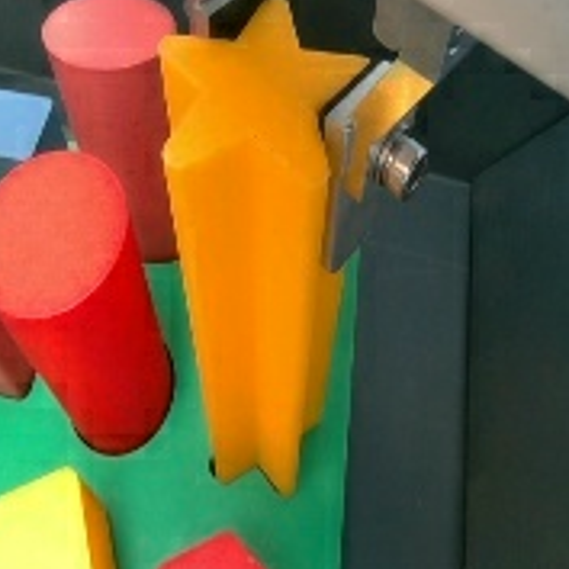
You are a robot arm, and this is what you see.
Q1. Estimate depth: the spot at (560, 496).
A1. approximately 24.3 centimeters

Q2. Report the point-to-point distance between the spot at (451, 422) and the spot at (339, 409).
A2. approximately 9.0 centimeters

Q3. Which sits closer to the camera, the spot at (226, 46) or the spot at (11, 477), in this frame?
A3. the spot at (226, 46)

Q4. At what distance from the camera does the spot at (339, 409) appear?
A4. approximately 24.6 centimeters

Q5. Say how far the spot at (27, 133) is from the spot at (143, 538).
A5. approximately 15.4 centimeters

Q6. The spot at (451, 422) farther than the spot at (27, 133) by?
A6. approximately 6.1 centimeters

